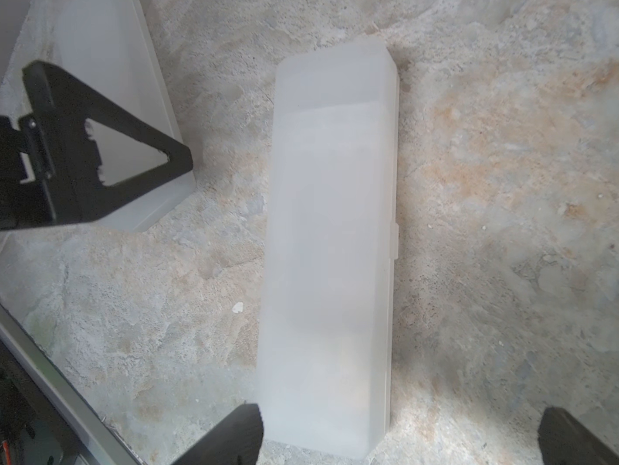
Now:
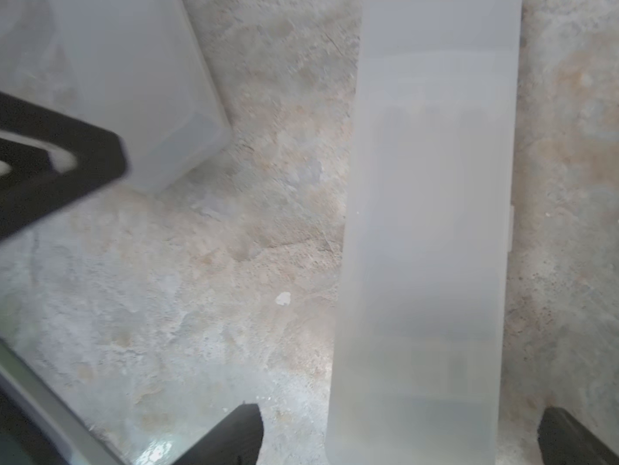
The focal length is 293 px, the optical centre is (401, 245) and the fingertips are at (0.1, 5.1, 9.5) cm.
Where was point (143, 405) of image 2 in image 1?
[139, 400]
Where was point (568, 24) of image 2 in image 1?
[440, 70]
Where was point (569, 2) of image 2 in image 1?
[441, 52]
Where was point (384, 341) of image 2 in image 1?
[298, 340]
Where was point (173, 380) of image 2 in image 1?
[160, 378]
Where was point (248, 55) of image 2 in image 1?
[212, 116]
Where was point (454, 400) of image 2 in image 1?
[346, 383]
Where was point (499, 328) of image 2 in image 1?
[385, 324]
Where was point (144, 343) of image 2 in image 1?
[140, 349]
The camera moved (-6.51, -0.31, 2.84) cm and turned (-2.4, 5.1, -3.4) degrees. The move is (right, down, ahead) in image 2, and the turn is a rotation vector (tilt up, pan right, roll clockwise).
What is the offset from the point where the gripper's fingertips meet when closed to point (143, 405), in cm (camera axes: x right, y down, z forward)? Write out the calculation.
In image 1: (139, 400)
Lens distortion: small
Without the rotation = (139, 400) rotated by (2.4, -5.1, 3.4) degrees = (85, 380)
Shift in x = 85 − 143 = -58 px
Pixels from centre = 85 − 401 = -316 px
Depth = (focal length × move right − pixels from centre × move ahead) ÷ shift = (293 × (-6.51) − (-316) × 2.84) ÷ (-58) = (-1907.43 − (-897.44)) ÷ (-58) = -1009.99 ÷ (-58) = 17.4 cm
Right of the camera ≈ -15.4 cm
Down from the camera ≈ 8.8 cm
From the fingertips = (right, down, depth) − fingertips = (-15.4, 8.8, 17.4) − (0.1, 5.1, 9.5) = (-15.5, 3.7, 7.9) cm
Between the fingers? no
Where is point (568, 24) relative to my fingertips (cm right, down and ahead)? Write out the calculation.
In image 1: (440, 70)
Lens distortion: small
Without the rotation = (440, 70) rotated by (2.4, -5.1, 3.4) degrees = (425, 57)
Shift in x = 425 − 568 = -143 px
Pixels from centre = 425 − 401 = 24 px
Depth = (focal length × move right − pixels from centre × move ahead) ÷ shift = (293 × (-6.51) − 24 × 2.84) ÷ (-143) = (-1907.43 − 68.16) ÷ (-143) = -1975.59 ÷ (-143) = 13.8 cm
Right of the camera ≈ 7.9 cm
Down from the camera ≈ -9.7 cm
From the fingertips = (right, down, depth) − fingertips = (7.9, -9.7, 13.8) − (0.1, 5.1, 9.5) = (7.8, -14.8, 4.3) cm
Between the fingers? no
